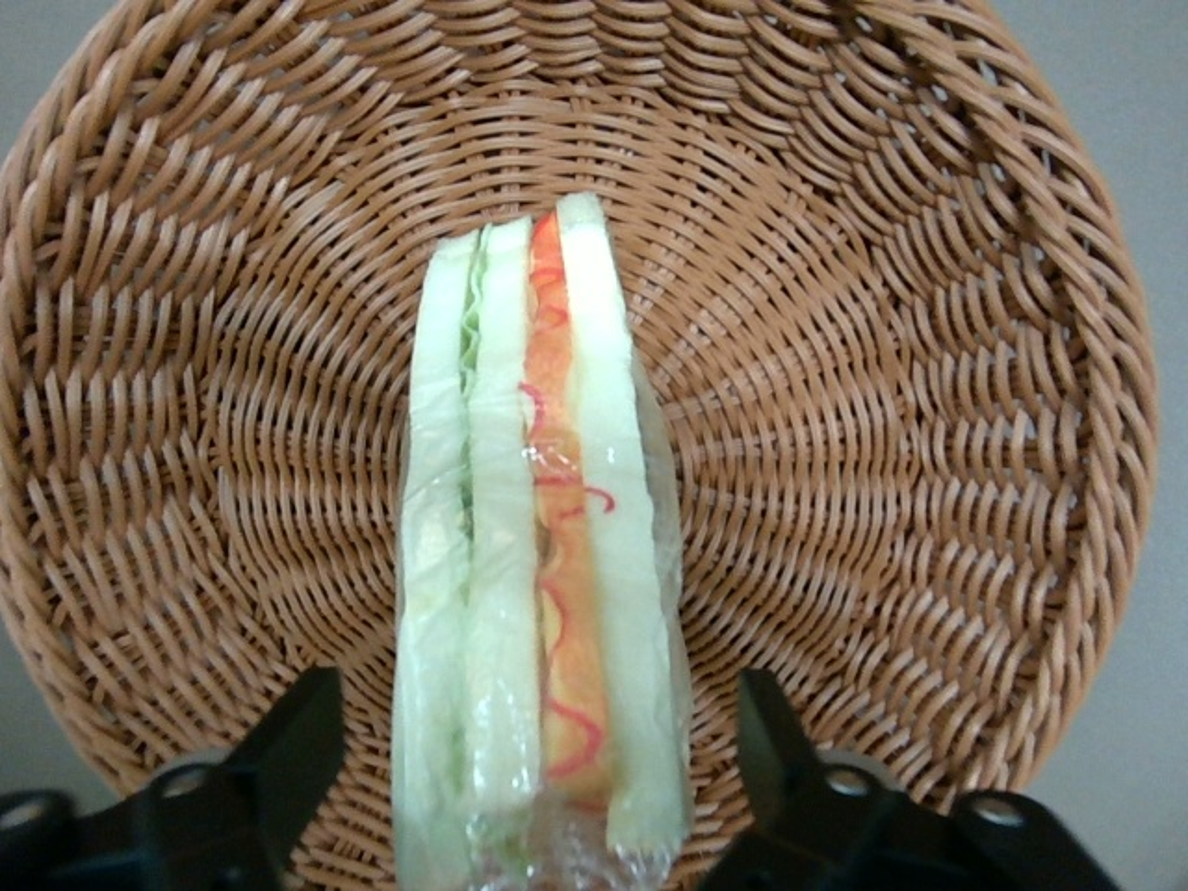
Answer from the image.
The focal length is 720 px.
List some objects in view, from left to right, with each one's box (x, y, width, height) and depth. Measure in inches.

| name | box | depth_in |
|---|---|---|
| brown wicker basket | [0, 0, 1155, 889] | 8.1 |
| wrapped sandwich | [392, 195, 299, 696] | 4.6 |

